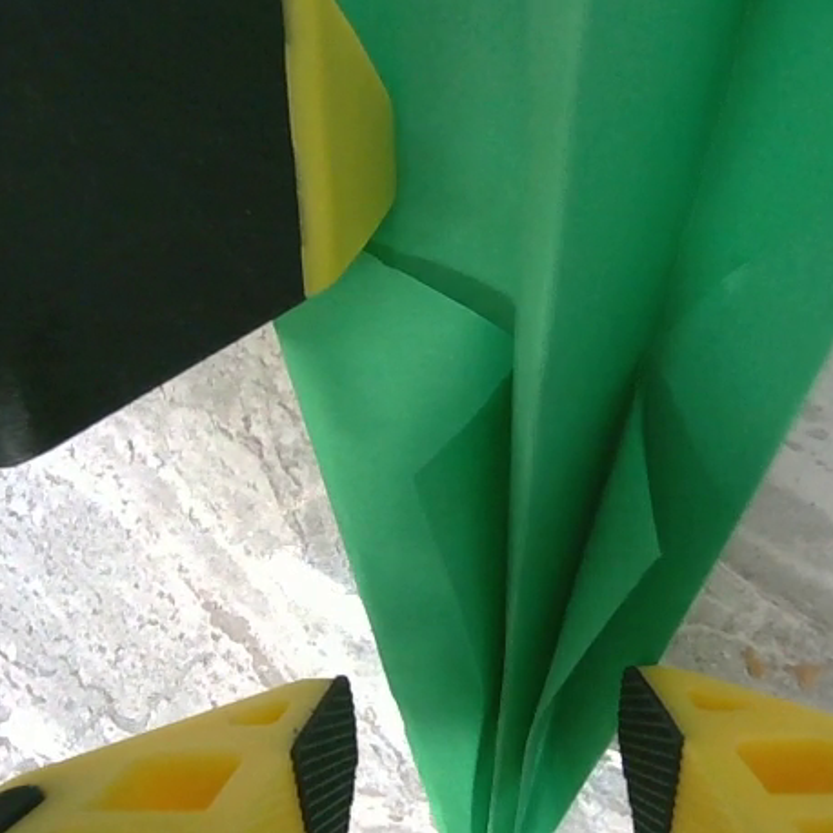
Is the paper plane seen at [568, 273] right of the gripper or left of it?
Right, judging by the image.
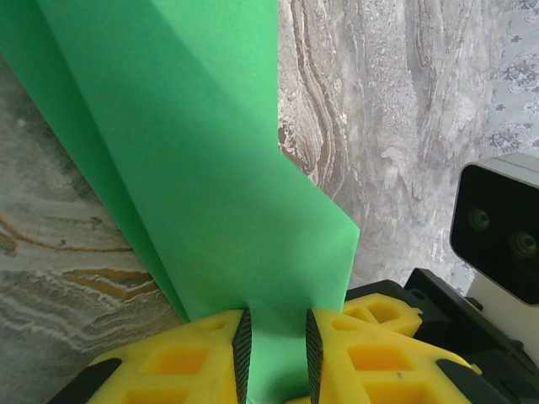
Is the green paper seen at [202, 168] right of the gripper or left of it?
Left, judging by the image.
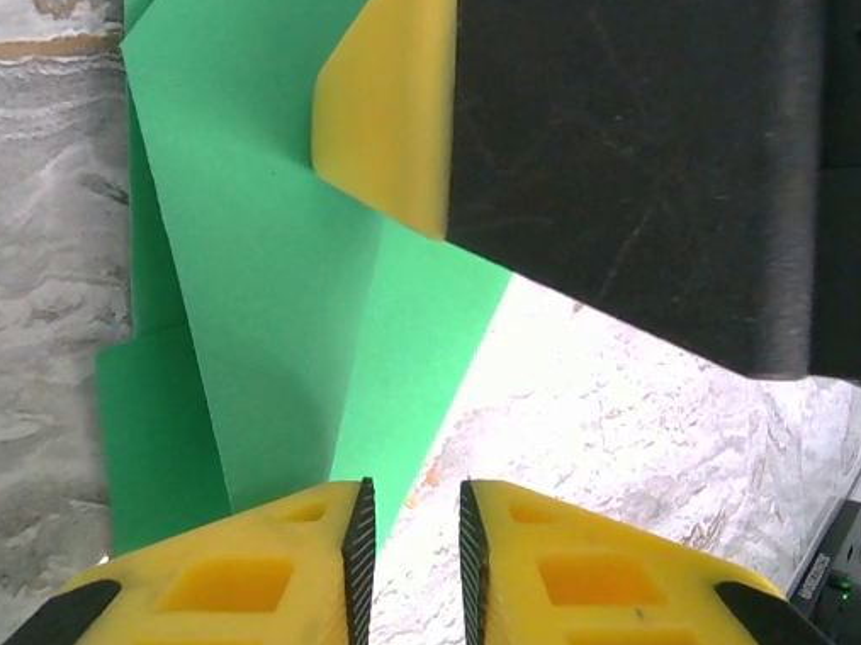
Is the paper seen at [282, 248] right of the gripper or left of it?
Left, judging by the image.
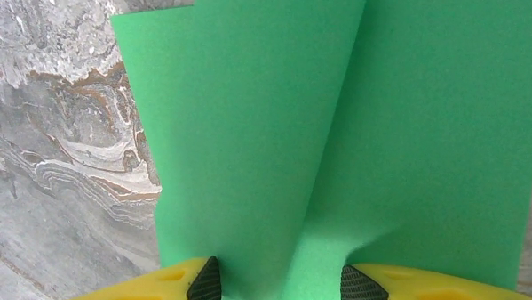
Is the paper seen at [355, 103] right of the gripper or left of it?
Right, judging by the image.
